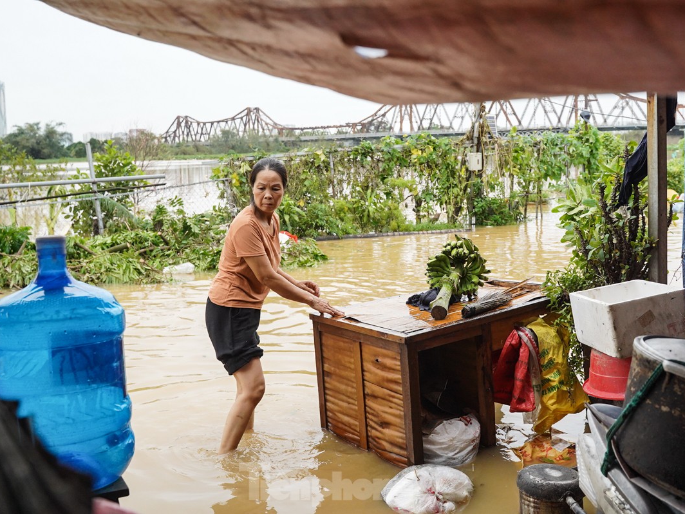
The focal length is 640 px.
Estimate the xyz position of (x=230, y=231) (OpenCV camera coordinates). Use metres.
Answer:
(-0.71, -0.16, 4.07)

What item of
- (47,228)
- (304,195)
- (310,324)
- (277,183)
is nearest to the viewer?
(277,183)

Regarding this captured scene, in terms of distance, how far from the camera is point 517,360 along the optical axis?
13.7 feet

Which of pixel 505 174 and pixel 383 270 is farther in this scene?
pixel 505 174

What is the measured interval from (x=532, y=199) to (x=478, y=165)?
2607 mm

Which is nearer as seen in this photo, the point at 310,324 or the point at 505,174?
the point at 310,324

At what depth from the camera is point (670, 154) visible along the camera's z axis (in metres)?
32.7

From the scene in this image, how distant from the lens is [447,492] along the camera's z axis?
11.2 feet

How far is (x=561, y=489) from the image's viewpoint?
298 cm

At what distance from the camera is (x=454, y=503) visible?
3.43 meters

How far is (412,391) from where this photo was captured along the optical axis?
3.68 m

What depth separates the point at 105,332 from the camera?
2.14m

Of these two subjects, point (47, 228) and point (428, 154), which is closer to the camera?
point (47, 228)

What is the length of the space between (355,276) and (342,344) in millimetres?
6036

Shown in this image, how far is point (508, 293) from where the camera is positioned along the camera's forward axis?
448 centimetres

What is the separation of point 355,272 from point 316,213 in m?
4.63

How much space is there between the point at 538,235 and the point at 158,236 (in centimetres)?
805

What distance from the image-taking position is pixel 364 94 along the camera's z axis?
496 millimetres

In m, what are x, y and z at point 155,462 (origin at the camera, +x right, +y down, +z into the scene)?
(-1.22, 1.34, 4.16)

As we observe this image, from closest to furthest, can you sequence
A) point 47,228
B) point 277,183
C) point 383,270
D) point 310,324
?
1. point 277,183
2. point 310,324
3. point 383,270
4. point 47,228

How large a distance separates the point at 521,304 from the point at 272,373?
8.21ft

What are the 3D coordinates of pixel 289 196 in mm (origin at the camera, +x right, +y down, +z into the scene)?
(-1268, -1435, 15332)

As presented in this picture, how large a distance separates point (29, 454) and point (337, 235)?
14.1 meters
